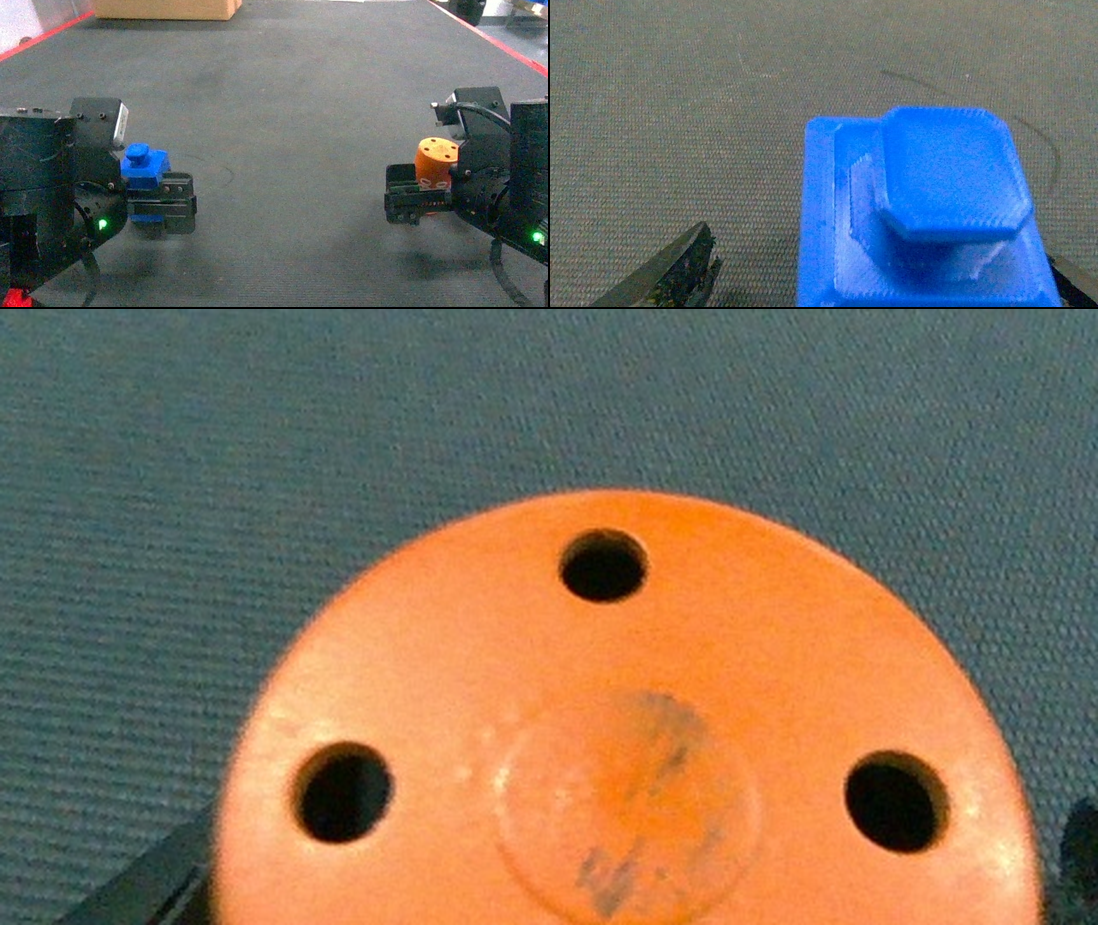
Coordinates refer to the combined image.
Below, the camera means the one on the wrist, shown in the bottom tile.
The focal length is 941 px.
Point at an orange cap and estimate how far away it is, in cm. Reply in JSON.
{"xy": [632, 814], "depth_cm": 6.4}
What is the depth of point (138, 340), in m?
0.19
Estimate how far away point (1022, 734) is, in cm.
14.1
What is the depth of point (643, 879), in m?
0.06
